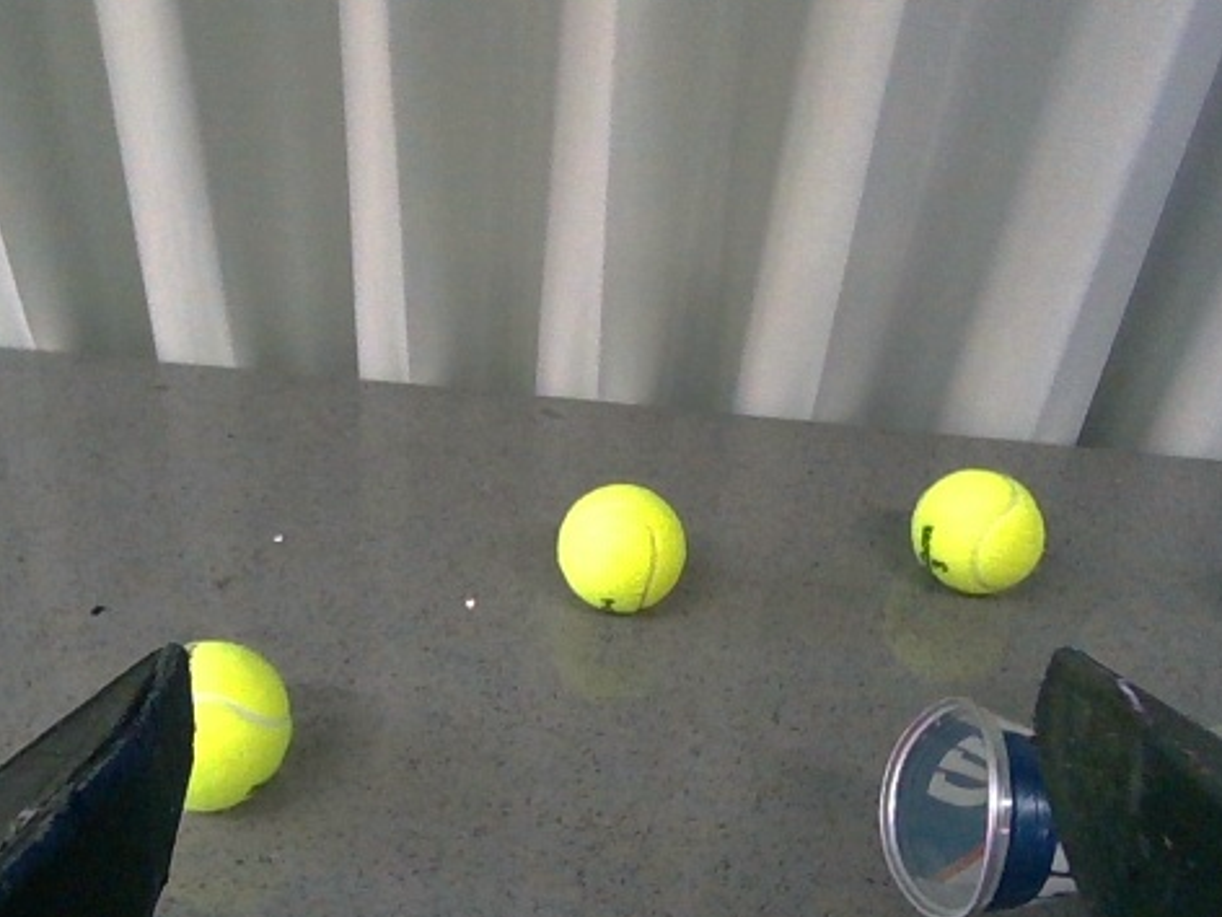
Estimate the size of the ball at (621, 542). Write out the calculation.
True span ≈ 6.6 cm
Edge pixels: (621, 485), (621, 612)
Apparent span = 612 − 485 = 127 px
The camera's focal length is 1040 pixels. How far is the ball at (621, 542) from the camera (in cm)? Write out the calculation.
Distance = focal length × true span / apparent span = 1040 × 6.6 / 127 = 54.0 cm
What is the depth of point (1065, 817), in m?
0.095
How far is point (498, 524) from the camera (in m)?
0.625
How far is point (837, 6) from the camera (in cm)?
61.1
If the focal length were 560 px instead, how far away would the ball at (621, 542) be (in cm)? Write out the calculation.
Distance = focal length × true span / apparent span = 560 × 6.6 / 127 = 29.1 cm
